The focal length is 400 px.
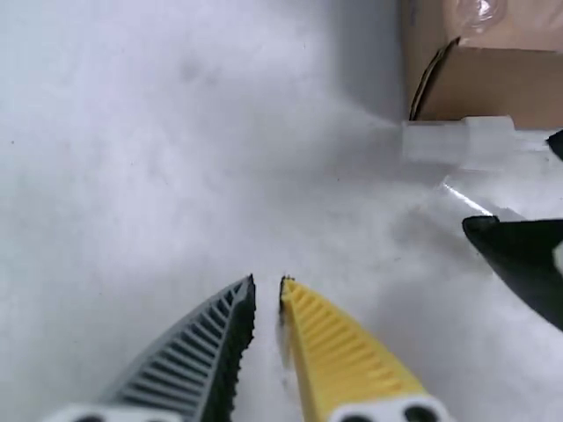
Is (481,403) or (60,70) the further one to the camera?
(60,70)

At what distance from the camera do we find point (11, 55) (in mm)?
204

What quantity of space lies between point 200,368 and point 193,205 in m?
0.095

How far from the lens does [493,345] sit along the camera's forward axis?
0.489ft

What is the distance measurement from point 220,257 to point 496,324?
110mm

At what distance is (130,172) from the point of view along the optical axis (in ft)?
0.587

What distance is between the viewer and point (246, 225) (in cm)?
16.7

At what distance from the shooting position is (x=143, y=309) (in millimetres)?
159

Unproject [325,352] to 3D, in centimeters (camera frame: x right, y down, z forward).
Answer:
(1.0, 3.2, 9.2)

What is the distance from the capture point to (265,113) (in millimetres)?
183

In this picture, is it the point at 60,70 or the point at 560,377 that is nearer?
the point at 560,377

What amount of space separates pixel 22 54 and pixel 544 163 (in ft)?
0.839

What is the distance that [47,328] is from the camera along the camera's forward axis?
158 millimetres

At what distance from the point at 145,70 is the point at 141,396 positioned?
0.161m

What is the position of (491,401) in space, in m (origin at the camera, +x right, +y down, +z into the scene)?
(0.075, 0.068, 0.143)

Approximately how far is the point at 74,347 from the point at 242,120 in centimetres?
11.7

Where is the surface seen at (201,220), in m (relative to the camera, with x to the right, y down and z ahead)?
(-0.035, 0.004, 0.169)

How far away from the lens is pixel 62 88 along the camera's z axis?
195mm

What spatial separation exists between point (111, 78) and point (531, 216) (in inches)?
7.87

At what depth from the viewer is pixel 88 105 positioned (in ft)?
0.626
